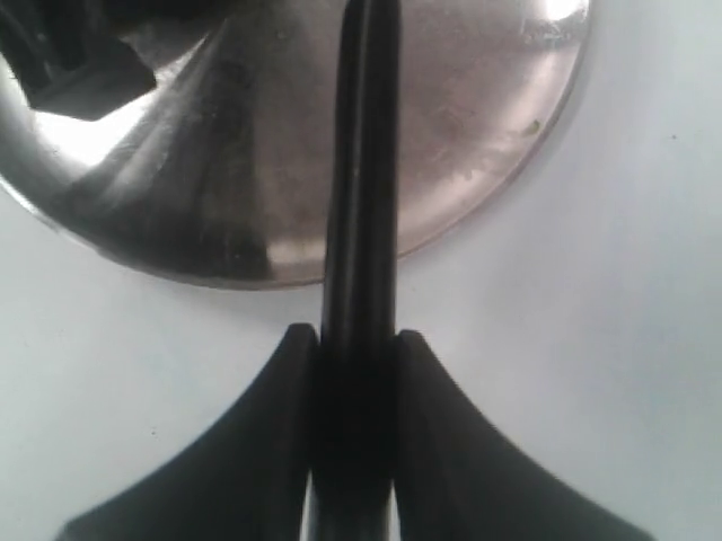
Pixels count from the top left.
Q: The spot at 363,169 to the plate at 480,136, how far? Use cm.
A: Around 11.4 cm
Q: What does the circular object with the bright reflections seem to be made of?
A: It seems to be made of polished metal, probably steel.
Q: Need depth of the spot at 363,169 from the camera. Use cm.
A: Around 11.5 cm
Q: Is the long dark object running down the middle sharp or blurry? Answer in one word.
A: Blurry
Q: Does the plate at 480,136 lie beyond 10 cm of the camera?
A: Yes
Q: Along the viewing direction, how far away is the white table at 608,339? Use cm.
A: Around 21.4 cm
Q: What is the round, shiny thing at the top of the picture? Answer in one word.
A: Plate
